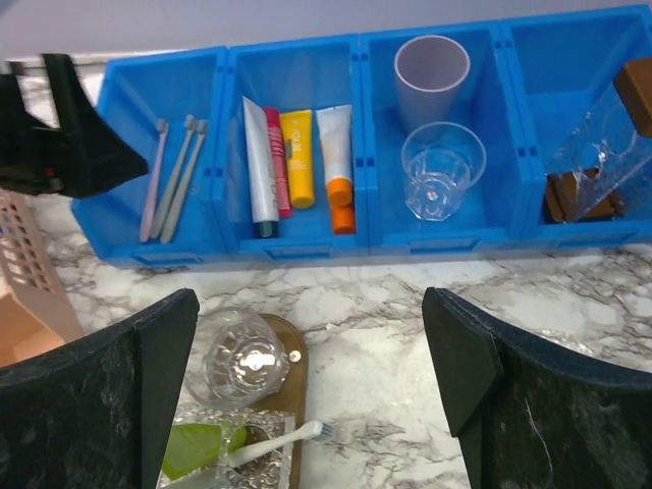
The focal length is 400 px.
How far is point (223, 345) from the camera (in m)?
0.394
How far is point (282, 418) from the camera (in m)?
0.323
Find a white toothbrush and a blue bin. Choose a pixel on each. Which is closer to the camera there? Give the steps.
White toothbrush: pixel (318, 427), depth ≈ 25.1 cm
Blue bin: pixel (490, 219), depth ≈ 45.4 cm
Compare the depths: 25.1 < 45.4
Closer: white toothbrush
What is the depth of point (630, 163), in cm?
32.5
